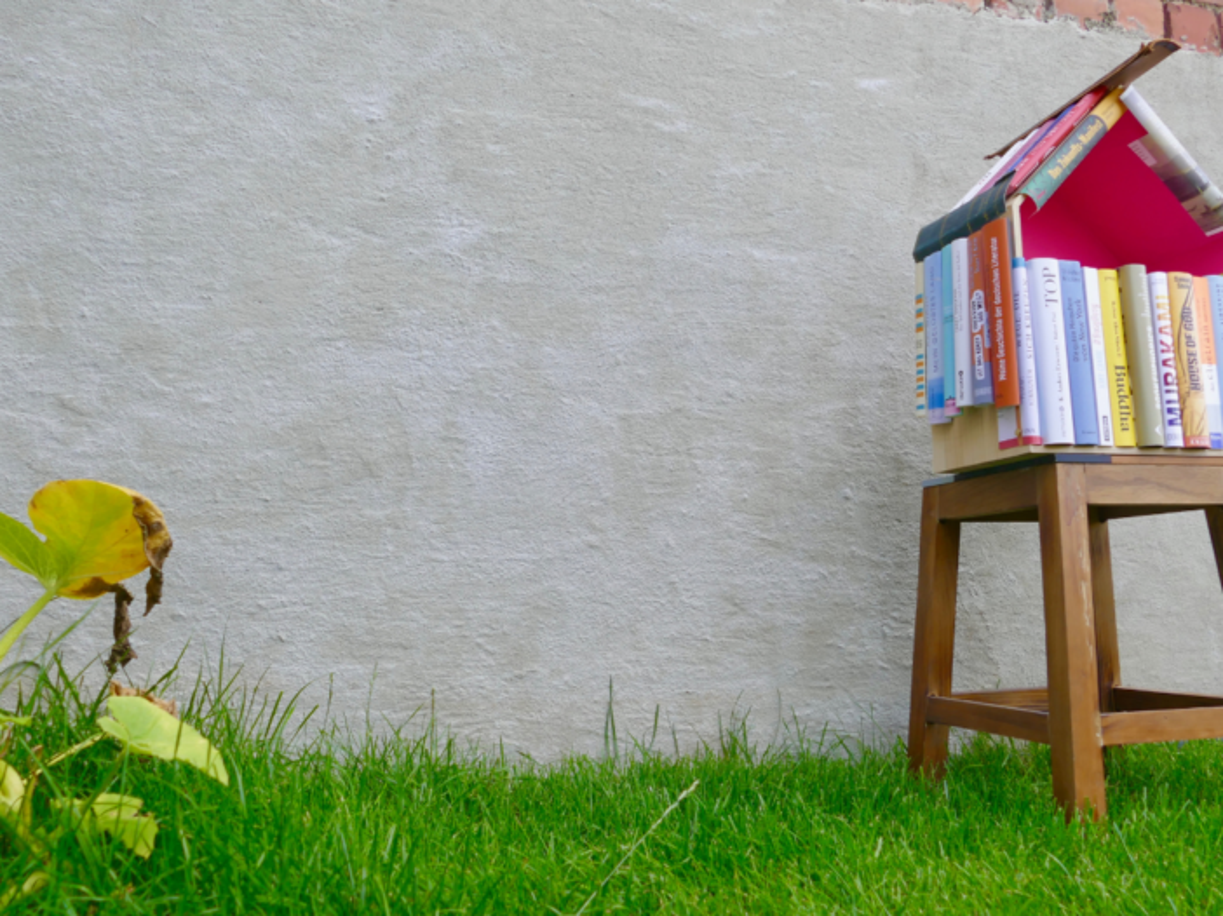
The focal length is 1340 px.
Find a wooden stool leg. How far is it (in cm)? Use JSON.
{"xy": [1070, 643], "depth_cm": 140.5}
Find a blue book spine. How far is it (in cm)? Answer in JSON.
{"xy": [1079, 352], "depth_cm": 146.2}
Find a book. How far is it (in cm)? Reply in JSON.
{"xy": [1025, 371], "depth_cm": 143.6}
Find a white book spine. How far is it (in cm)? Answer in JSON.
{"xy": [1051, 352], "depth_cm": 144.7}
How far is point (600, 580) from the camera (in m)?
1.661
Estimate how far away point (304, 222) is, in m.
1.642
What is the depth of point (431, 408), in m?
1.644
